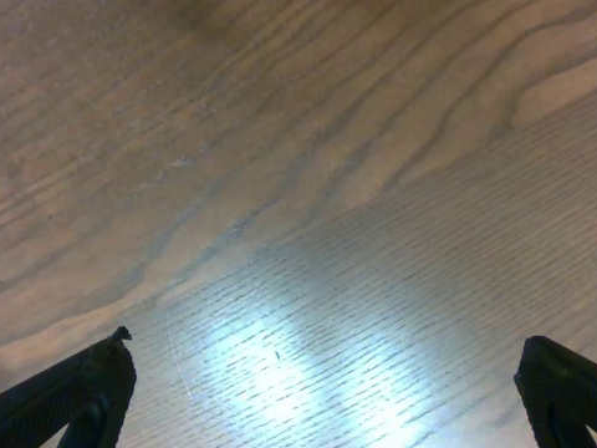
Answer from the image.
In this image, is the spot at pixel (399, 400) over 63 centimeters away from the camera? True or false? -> False
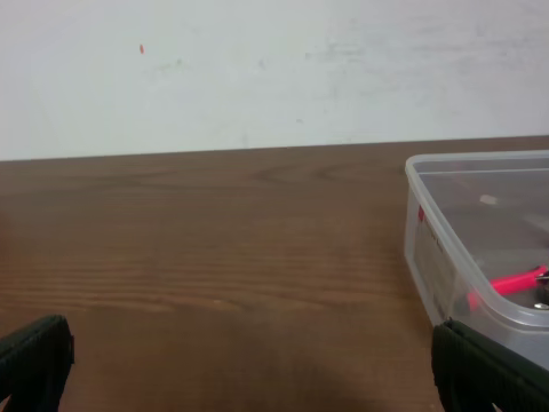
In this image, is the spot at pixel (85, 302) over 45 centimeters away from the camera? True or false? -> False
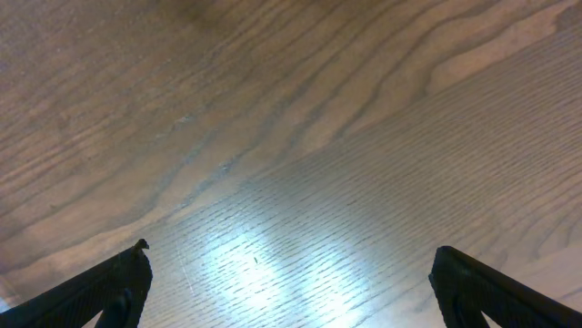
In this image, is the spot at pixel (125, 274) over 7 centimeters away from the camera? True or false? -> True
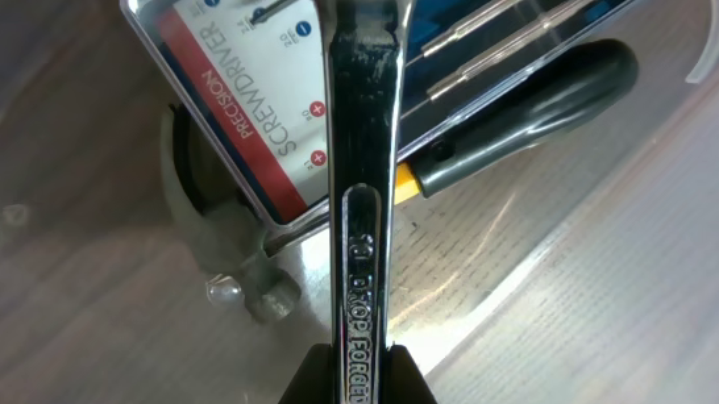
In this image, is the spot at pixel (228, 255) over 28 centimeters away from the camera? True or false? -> False
